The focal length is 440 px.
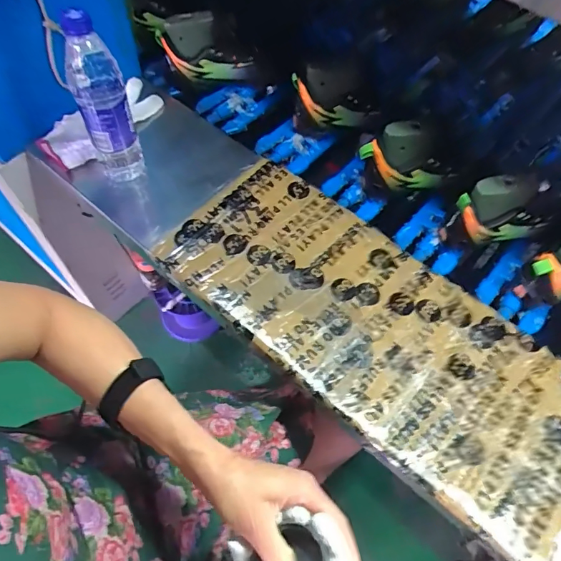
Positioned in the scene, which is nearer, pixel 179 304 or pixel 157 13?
pixel 157 13

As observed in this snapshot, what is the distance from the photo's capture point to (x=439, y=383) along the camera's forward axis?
535 mm

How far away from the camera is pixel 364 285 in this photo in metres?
0.594

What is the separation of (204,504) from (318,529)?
179mm

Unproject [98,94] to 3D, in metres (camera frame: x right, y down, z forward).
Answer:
(-0.233, -0.237, 0.564)

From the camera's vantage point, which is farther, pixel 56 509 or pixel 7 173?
pixel 7 173

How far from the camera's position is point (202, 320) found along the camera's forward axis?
1281mm

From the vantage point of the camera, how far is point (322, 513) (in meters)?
0.354

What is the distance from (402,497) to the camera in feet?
3.908

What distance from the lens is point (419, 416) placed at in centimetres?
51.4

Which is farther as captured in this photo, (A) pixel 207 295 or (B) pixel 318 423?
(B) pixel 318 423

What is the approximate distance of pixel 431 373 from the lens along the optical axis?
1.771 feet

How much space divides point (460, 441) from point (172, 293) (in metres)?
0.830

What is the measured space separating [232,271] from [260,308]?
64mm

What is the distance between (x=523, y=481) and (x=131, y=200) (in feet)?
2.076

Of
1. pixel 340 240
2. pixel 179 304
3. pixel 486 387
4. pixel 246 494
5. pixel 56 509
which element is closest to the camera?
pixel 56 509

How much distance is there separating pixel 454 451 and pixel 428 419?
1.66 inches

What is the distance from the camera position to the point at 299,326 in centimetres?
55.7

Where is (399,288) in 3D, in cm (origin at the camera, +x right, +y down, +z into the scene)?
(15.8, 1.0, 59.8)

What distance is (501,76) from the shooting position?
86.9 cm

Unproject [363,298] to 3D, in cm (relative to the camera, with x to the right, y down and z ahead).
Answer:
(10.8, 2.3, 58.6)

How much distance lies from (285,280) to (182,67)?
1.462ft

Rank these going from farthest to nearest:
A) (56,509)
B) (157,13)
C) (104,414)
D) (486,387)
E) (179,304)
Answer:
(179,304)
(157,13)
(486,387)
(104,414)
(56,509)
